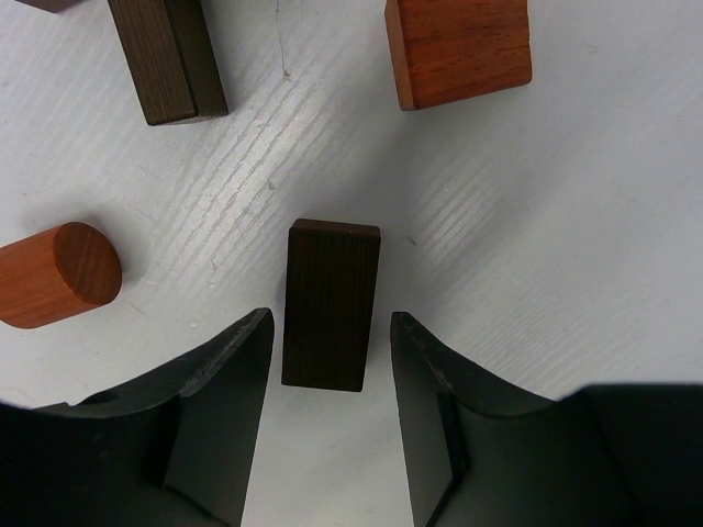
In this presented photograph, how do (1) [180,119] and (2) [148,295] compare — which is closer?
(1) [180,119]

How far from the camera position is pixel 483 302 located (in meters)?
0.158

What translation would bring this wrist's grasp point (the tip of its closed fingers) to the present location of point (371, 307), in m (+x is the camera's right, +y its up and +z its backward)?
(0.013, 0.005, 0.009)

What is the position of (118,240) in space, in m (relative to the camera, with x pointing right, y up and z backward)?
(-0.082, 0.010, -0.153)

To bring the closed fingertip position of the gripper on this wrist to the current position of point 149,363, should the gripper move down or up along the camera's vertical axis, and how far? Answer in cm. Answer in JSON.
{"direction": "down", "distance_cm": 2.0}

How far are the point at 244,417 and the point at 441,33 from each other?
0.108 metres

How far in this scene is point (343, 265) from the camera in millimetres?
137

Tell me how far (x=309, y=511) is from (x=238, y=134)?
16.5 cm

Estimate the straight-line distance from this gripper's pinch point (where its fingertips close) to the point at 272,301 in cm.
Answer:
2.5

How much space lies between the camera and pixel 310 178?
0.144 meters

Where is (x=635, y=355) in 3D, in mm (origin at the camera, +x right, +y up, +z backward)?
(111, -33, -164)

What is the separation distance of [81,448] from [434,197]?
0.401 feet

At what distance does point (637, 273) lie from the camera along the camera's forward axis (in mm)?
153

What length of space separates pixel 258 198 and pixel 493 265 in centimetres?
8.6

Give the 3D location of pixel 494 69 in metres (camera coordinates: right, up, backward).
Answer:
(0.040, 0.055, -0.116)

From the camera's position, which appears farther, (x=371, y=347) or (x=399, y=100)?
(x=371, y=347)

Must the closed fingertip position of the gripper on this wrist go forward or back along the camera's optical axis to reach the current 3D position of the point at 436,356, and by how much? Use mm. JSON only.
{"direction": "back", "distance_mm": 50}

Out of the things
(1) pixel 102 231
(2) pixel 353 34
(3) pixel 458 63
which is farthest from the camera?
(1) pixel 102 231

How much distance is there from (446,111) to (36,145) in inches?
5.35

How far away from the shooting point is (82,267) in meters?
0.136

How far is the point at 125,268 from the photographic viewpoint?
0.156m

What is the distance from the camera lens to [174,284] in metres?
0.158

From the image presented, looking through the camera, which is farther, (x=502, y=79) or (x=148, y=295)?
(x=148, y=295)

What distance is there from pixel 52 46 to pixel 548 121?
0.157 meters

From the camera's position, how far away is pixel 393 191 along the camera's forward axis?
0.145 meters

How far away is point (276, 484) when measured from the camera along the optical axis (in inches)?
7.48

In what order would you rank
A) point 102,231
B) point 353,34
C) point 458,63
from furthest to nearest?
1. point 102,231
2. point 353,34
3. point 458,63
